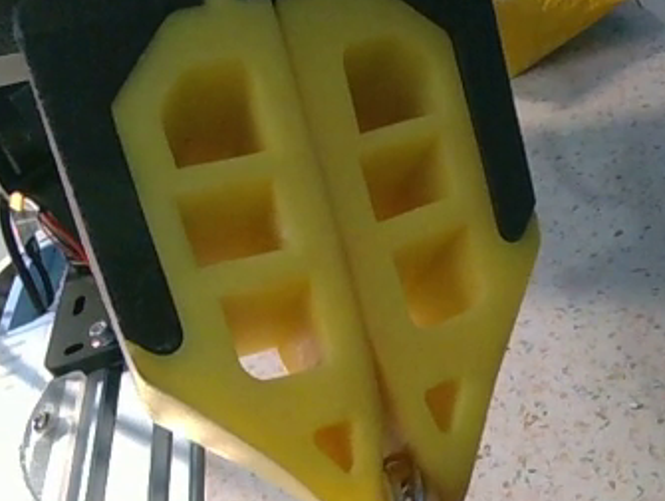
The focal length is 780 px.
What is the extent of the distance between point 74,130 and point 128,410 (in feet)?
0.979

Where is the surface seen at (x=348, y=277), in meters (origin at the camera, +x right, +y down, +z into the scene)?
(0.002, 0.003, 0.086)

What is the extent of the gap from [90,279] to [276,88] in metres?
0.372

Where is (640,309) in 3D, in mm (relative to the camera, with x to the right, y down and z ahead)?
(117, 22, 289)

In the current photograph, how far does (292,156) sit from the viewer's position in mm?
83

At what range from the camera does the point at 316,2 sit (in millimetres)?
85

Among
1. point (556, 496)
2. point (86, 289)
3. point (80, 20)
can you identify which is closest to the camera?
point (80, 20)

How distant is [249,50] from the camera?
8.2 centimetres

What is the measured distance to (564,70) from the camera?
1.426 ft

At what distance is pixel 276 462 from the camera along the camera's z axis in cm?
8.3

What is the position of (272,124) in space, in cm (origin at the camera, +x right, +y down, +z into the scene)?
(-0.6, -1.3, 8.3)

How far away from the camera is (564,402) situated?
0.270 m

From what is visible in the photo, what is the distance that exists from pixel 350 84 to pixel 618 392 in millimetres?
210

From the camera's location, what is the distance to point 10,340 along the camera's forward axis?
0.435 m

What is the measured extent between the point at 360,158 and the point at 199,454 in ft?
0.844

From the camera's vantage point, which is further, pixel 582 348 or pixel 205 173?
pixel 582 348

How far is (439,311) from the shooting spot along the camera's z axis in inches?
3.73

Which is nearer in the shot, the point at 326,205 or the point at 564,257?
the point at 326,205

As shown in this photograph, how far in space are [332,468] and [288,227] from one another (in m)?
0.027

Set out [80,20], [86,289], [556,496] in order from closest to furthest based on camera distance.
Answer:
[80,20] < [556,496] < [86,289]

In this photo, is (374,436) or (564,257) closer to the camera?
(374,436)

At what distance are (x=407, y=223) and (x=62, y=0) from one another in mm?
42

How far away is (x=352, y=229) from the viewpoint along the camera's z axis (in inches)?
3.40
